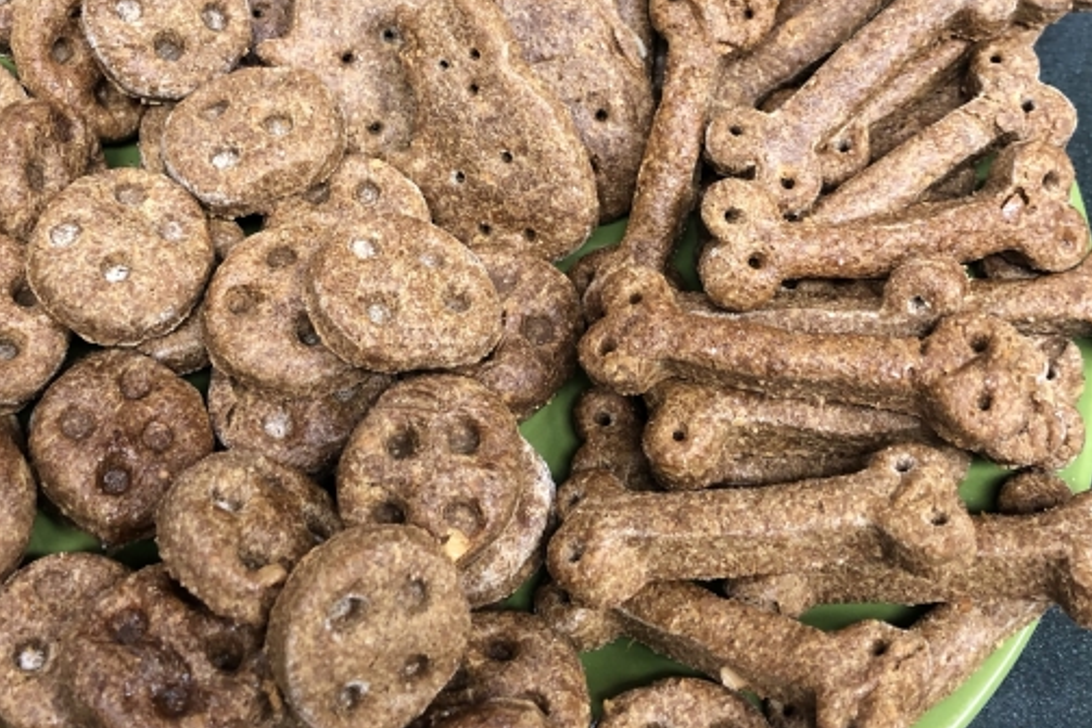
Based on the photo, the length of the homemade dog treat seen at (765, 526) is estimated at eight centimetres.
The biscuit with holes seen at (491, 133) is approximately four centimetres in width.
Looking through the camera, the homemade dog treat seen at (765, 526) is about thirty-seven centimetres away.
